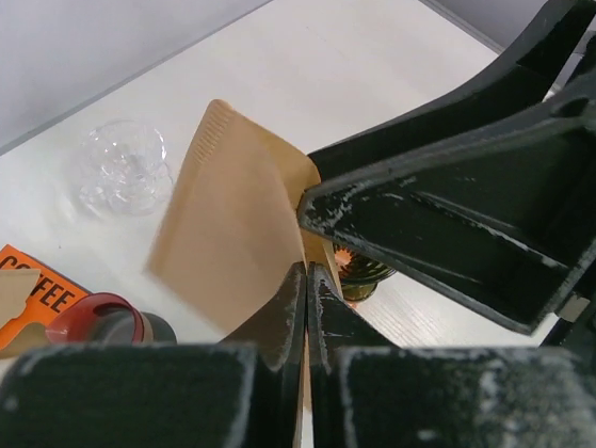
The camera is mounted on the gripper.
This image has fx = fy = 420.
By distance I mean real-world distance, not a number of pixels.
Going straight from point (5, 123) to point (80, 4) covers two hundred millimetres.
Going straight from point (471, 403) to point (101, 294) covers four hundred twenty-two millimetres.
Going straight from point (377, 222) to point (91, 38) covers six hundred twenty-nine millimetres.
